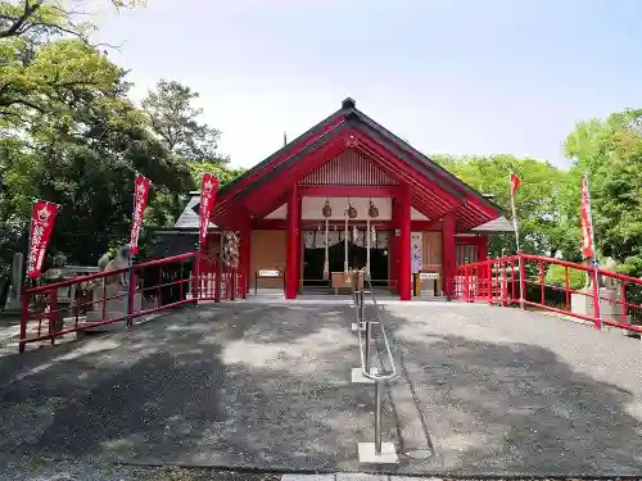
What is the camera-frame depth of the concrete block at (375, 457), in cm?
412.5
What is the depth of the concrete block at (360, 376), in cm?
580.1
